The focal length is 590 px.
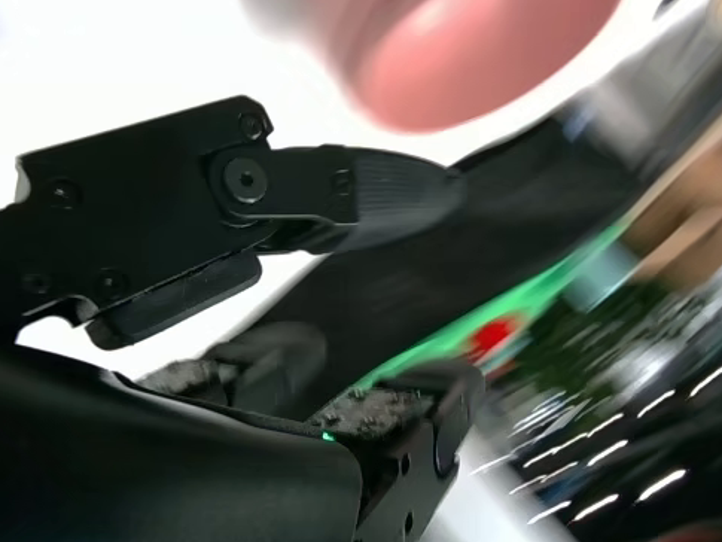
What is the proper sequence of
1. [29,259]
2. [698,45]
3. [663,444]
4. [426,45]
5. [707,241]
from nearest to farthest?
[29,259], [426,45], [698,45], [707,241], [663,444]

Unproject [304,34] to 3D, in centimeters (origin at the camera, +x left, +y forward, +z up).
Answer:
(2.9, 31.3, 12.3)

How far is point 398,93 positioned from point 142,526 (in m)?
0.272

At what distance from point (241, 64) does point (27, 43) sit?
106mm

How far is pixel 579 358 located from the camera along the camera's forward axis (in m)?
3.703

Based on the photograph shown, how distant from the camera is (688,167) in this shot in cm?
190.4

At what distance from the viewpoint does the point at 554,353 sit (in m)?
3.760

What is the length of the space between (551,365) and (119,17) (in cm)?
383.5

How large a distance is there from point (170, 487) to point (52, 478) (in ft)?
0.043

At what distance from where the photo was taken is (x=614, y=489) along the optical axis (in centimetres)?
360.9

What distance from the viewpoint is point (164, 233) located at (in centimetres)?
9.2

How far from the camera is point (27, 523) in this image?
0.198ft

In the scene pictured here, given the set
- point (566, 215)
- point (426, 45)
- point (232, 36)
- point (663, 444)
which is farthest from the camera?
point (663, 444)

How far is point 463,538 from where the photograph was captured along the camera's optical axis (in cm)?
180.6

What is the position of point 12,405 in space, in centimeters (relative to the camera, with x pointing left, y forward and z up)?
(3.9, 6.6, -1.5)

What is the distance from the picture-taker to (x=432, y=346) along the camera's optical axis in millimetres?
871

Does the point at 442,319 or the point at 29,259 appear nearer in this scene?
the point at 29,259

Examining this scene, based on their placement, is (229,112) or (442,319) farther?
(442,319)

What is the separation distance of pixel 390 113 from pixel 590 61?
45.2cm

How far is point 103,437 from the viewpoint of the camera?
69mm

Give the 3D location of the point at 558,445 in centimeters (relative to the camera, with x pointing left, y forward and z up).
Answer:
(-128.4, 371.5, -113.5)

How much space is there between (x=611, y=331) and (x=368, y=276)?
3210 mm

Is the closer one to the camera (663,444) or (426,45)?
(426,45)
